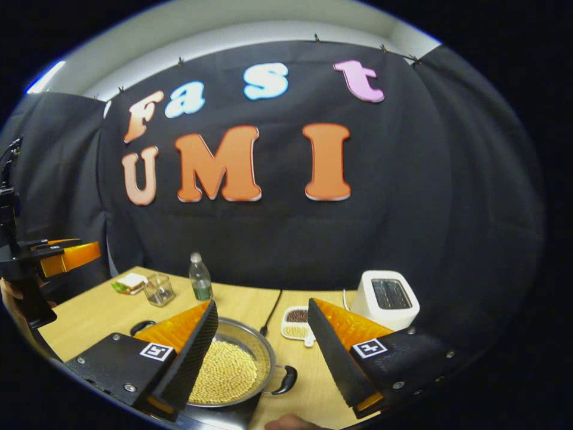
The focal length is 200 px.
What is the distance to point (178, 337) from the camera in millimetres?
73

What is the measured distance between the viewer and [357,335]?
0.084 m

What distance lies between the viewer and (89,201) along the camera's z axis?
1.790ft

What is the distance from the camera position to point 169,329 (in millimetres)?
78

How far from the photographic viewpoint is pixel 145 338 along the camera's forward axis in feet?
0.203

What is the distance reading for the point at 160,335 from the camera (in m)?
0.071

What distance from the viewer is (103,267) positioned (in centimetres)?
59.4
